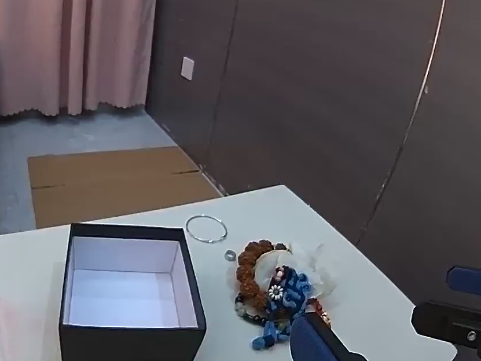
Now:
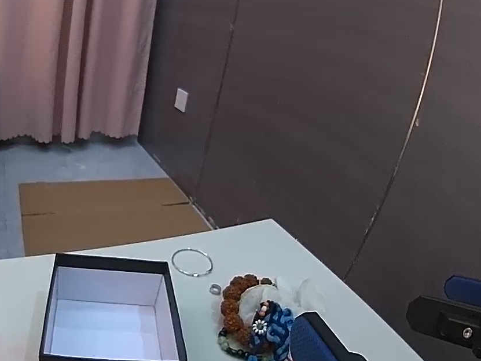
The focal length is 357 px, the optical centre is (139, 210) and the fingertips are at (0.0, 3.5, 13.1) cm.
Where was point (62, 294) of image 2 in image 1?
[79, 264]
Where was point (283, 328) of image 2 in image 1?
[298, 294]
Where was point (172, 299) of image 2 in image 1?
[189, 266]
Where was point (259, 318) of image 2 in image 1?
[274, 283]
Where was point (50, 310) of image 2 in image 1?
[68, 280]
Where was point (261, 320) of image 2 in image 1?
[277, 286]
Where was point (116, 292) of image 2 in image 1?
[132, 260]
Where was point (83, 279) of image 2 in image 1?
[99, 248]
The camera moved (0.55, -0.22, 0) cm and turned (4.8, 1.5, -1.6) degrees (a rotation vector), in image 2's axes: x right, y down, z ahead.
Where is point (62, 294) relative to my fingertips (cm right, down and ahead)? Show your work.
Match in image 1: (79, 264)
Lens distortion: small
Corrected for the turn = (79, 264) rotated by (-4.8, -1.5, 1.6) degrees = (66, 294)
Disparity in x = 66 − 62 = 4 px, too small to triangulate
Estimated depth ≈ 33.4 cm
Right of the camera ≈ -7.5 cm
Down from the camera ≈ 8.2 cm
Offset = (right, down, depth) − fingertips = (-7.5, 8.2, 33.4) − (0.0, 3.5, 13.1) = (-7.5, 4.7, 20.3) cm
Between the fingers? no
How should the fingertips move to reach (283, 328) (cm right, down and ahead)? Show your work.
Match in image 1: (298, 294)
Lens distortion: too large to triangulate
Estimated depth ≈ 29.9 cm
Right of the camera ≈ 13.3 cm
Down from the camera ≈ 11.0 cm
Offset = (right, down, depth) − fingertips = (13.3, 11.0, 29.9) − (0.0, 3.5, 13.1) = (13.3, 7.5, 16.8) cm
Between the fingers? no
